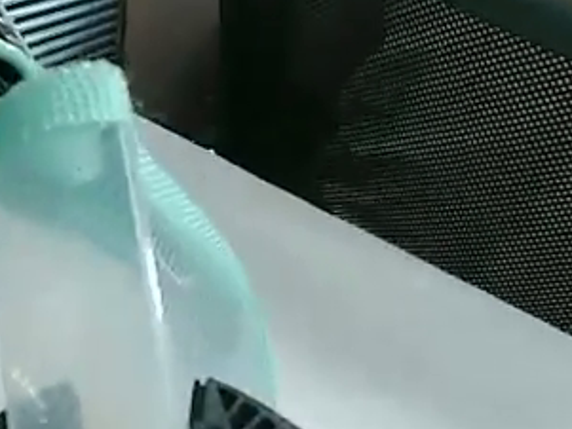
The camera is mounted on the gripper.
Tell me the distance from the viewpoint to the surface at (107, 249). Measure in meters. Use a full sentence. From the viewpoint of this photo, the surface at (107, 249) is 0.131 m away.
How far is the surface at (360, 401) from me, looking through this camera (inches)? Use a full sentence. From the viewpoint of this photo, the surface at (360, 401) is 18.2 in away.
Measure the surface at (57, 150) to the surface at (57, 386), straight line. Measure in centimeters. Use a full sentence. The distance of the surface at (57, 150) from the surface at (57, 386) is about 3.7 cm.
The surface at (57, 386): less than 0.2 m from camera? Yes.
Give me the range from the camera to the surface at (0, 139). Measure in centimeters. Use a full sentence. In this image, the depth of the surface at (0, 139) is roughly 13.6 cm.
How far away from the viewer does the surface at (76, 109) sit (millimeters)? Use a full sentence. From where the picture was taken, the surface at (76, 109) is about 135 mm away.
